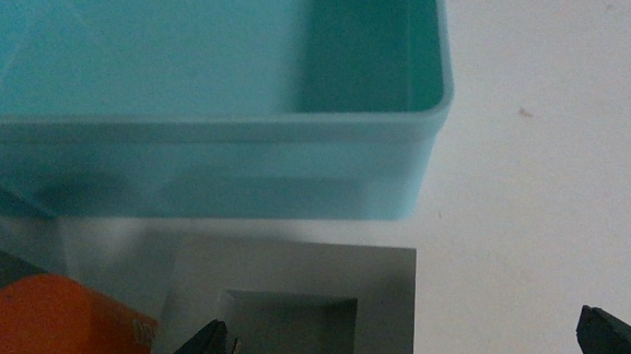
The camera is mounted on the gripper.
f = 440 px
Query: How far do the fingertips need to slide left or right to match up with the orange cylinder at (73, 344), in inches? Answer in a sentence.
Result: I need to move sideways to line up with the orange cylinder at (73, 344), and the move is 4.2 inches to the left.
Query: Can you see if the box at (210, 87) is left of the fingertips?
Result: yep
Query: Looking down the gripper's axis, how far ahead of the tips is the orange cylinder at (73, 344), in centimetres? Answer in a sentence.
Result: The along-axis distance from the fingertips to the orange cylinder at (73, 344) works out to 3.6 centimetres.
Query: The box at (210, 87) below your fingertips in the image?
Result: Nope.
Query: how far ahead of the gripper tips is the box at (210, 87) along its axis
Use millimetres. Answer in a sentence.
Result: The forward offset of the box at (210, 87) from the gripper's fingertips along the tool axis is 235 millimetres.
